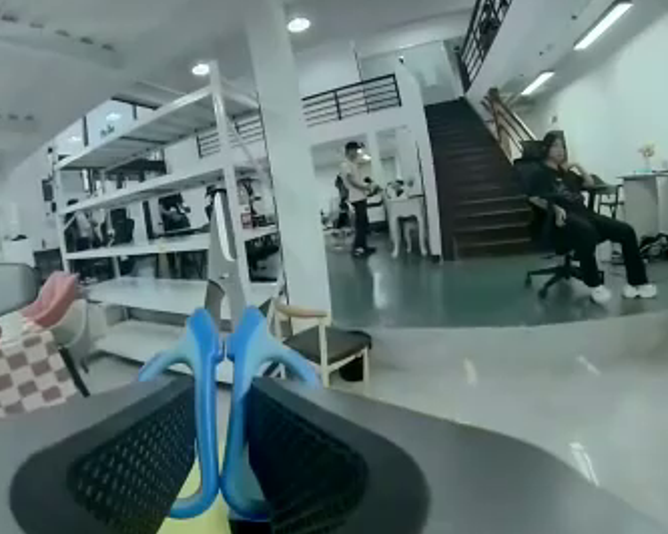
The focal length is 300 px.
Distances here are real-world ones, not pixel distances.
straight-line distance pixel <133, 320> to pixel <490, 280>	336 cm
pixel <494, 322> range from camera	194 cm
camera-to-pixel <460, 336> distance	191 cm
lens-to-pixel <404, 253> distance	404 cm
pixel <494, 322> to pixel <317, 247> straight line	121 cm
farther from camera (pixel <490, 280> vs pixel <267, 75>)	Pixel <490, 280>
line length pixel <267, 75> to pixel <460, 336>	201 cm
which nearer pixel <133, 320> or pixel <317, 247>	Pixel <317, 247>
